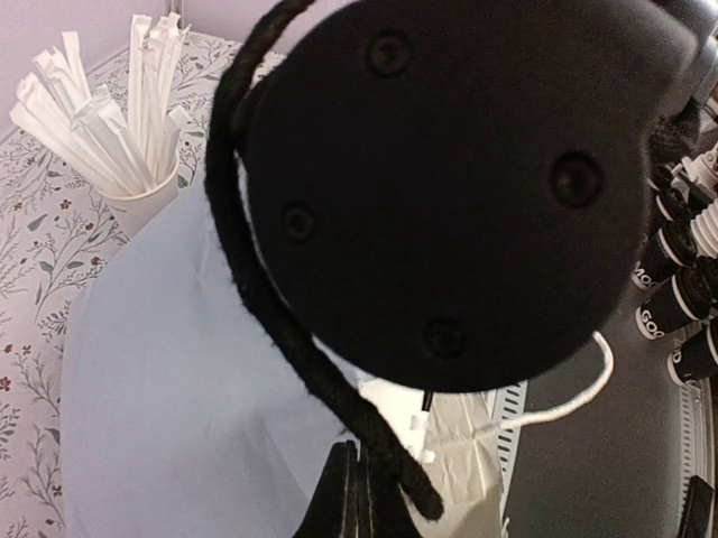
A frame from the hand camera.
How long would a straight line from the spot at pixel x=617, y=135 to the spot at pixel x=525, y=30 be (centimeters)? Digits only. 1.6
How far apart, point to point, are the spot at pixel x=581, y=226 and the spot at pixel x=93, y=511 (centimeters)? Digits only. 42.7
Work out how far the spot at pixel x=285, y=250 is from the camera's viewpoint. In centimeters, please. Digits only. 6.0
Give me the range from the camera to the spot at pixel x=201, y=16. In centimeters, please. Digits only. 69.5
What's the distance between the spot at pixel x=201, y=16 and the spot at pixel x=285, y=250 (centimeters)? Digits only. 91.2
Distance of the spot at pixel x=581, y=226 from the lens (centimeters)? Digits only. 4.0
